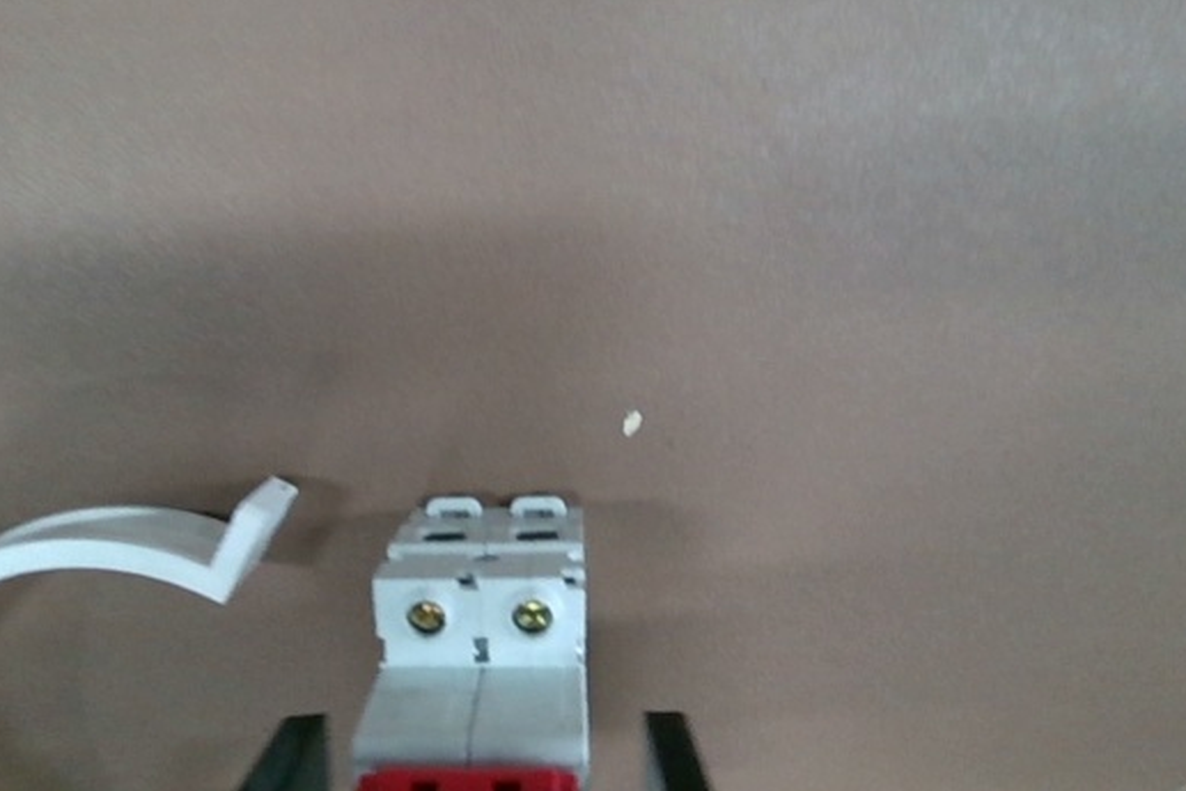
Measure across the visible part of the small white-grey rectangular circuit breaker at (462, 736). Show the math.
True size ≈ 3.7 cm
Opposite edges: (354, 738), (587, 734)
Apparent size = √((587 − 354)² + (738 − 734)²) = 233 px
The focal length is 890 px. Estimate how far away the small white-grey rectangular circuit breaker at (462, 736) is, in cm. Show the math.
Distance = focal length × true size ÷ apparent size = 890 × 3.7 ÷ 233 = 14.1 cm
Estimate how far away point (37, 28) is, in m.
0.172
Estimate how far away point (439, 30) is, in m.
0.170
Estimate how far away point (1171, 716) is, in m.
0.201
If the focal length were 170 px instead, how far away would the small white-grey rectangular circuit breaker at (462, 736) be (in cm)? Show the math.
Distance = focal length × true size ÷ apparent size = 170 × 3.7 ÷ 233 = 2.7 cm
